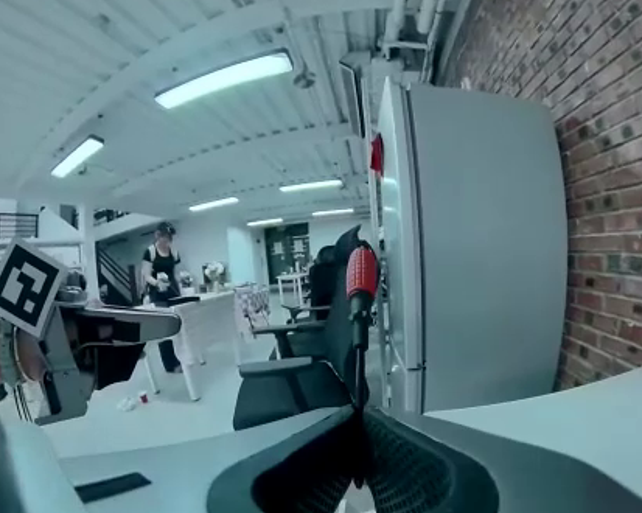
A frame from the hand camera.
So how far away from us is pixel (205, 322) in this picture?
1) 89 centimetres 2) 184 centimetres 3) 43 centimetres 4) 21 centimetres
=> 2
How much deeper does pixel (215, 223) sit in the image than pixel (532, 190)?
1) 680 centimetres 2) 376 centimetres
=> 2
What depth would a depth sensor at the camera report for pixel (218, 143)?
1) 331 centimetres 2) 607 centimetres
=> 1
